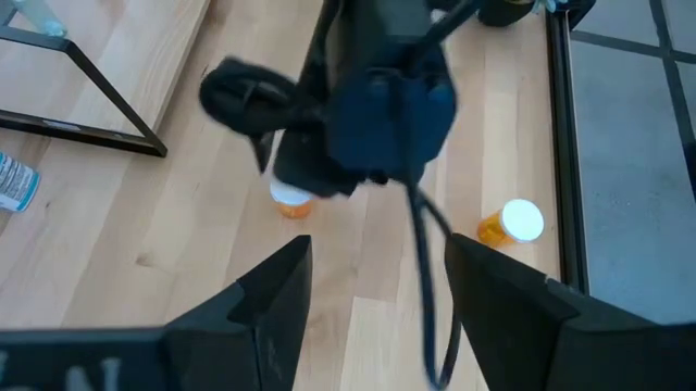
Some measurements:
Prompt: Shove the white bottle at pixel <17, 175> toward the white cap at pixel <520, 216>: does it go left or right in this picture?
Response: Right

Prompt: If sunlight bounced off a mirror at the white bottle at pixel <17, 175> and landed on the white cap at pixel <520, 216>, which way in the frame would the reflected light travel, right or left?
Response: Right

